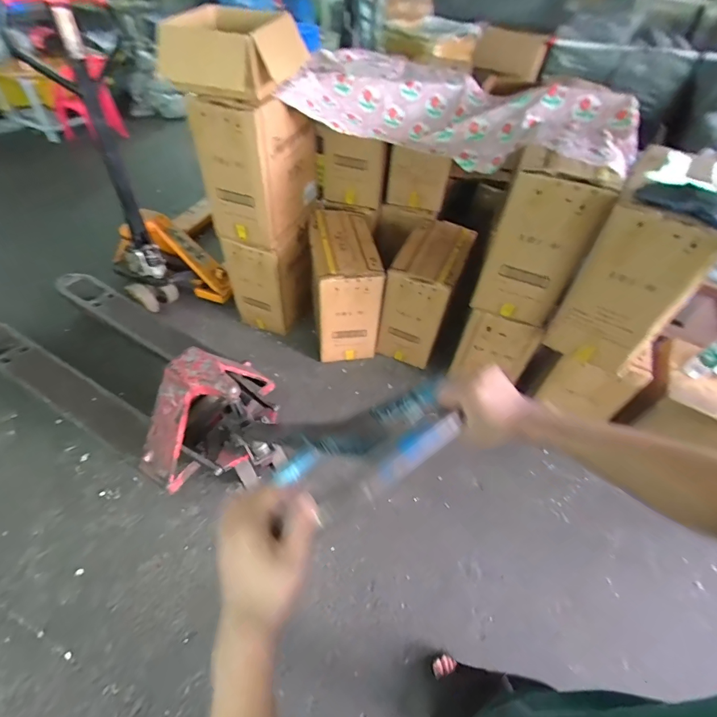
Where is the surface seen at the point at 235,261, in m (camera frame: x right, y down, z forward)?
(-0.549, -0.432, 1.695)

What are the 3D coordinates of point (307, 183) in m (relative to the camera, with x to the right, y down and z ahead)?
(-0.235, -0.809, 1.758)

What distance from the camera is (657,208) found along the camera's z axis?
3.100ft

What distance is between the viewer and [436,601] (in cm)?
127.4

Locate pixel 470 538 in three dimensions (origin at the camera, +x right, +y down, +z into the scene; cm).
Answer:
(41.3, 66.1, 139.7)

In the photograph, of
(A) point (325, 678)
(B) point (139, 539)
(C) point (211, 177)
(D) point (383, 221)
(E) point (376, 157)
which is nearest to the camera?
(A) point (325, 678)

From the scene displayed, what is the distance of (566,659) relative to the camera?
1164 mm

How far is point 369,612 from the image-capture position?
47.72 inches

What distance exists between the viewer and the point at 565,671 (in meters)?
1.144

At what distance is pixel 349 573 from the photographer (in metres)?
1.272

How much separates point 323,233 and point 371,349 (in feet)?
1.872

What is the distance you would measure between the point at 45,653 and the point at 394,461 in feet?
3.995

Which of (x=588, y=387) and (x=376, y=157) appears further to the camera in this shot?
(x=376, y=157)

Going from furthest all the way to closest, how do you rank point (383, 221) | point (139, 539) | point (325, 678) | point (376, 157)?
point (383, 221)
point (376, 157)
point (139, 539)
point (325, 678)

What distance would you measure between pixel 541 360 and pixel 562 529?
641 millimetres

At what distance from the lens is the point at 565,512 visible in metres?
1.453

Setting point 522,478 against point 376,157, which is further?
point 376,157

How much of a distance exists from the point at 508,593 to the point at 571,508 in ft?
1.351

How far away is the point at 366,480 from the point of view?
4.815ft

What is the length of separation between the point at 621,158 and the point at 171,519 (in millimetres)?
1824

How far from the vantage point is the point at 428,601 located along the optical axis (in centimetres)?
127.0

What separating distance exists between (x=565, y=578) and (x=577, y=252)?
114.7 centimetres
